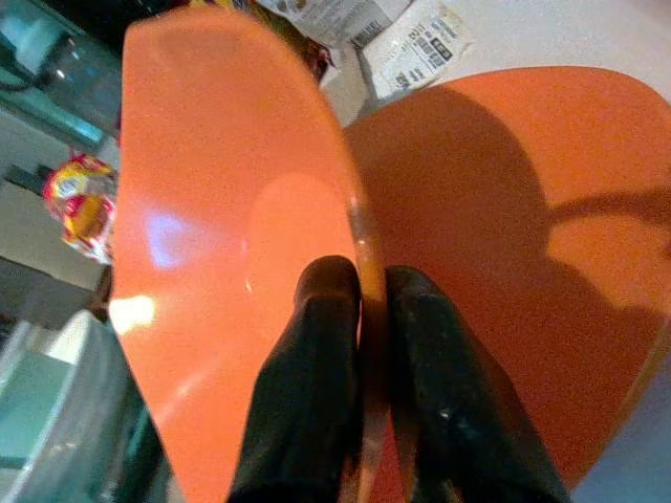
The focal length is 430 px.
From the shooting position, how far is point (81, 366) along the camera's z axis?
27.0 cm

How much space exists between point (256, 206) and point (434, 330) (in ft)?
0.445

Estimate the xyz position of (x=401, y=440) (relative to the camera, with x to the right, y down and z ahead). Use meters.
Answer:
(0.011, 0.031, 0.068)

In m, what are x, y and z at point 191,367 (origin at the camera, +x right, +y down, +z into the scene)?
(-0.075, 0.064, 0.225)

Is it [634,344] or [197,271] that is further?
[197,271]

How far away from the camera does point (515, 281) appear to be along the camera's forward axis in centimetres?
12.1

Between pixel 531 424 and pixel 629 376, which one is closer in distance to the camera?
pixel 531 424

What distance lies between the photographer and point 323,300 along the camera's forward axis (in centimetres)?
7.2

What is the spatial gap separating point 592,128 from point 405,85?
0.469ft

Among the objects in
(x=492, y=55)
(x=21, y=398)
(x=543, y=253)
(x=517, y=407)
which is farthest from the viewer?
(x=21, y=398)

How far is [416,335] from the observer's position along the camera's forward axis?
0.067m

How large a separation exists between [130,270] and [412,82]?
0.604 feet

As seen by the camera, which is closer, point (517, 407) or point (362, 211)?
point (517, 407)

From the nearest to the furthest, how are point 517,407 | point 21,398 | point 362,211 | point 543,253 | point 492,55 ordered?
point 517,407
point 362,211
point 543,253
point 492,55
point 21,398

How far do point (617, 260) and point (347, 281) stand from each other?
7.1 centimetres

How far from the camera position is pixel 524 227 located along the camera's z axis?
0.125 metres

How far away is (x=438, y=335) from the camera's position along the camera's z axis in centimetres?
6.6

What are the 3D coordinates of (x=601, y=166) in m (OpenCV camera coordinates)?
(0.072, -0.022, 0.114)

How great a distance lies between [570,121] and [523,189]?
0.077 ft

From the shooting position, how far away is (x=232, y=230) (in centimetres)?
20.4

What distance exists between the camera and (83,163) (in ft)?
1.595

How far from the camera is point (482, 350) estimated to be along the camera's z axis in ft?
0.217

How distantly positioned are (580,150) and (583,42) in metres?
0.063
